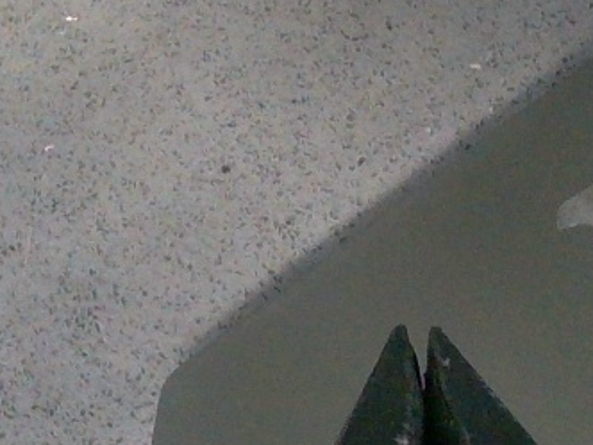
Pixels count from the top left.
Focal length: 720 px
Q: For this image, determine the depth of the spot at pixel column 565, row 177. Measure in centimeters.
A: It's 26.0 centimeters away.
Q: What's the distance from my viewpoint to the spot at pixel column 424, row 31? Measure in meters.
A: 0.301 meters from the camera.
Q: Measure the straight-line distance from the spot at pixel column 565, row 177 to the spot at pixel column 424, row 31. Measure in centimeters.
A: ~9.0 centimeters
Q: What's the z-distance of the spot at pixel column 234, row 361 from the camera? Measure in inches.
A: The camera is 10.8 inches from the spot at pixel column 234, row 361.
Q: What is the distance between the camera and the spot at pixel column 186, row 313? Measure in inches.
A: It's about 11.5 inches away.
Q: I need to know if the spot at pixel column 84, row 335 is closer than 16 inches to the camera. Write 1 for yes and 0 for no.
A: 1
